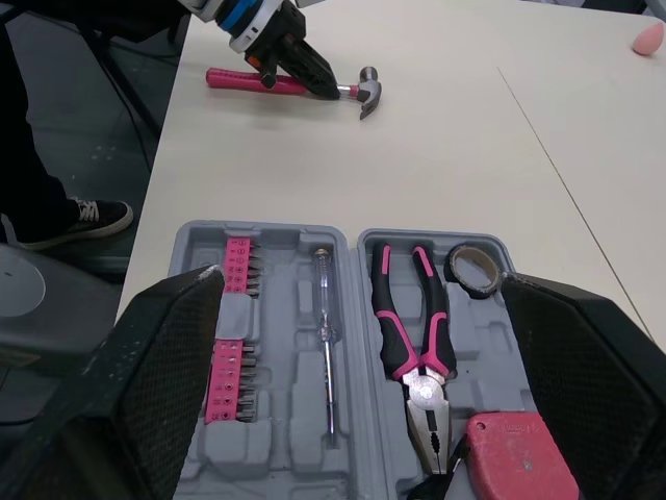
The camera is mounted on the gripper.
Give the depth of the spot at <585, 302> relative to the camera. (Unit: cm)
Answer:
7.2 centimetres
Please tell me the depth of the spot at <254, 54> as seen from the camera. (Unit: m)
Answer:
0.390 metres
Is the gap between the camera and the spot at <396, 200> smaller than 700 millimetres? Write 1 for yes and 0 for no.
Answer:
1
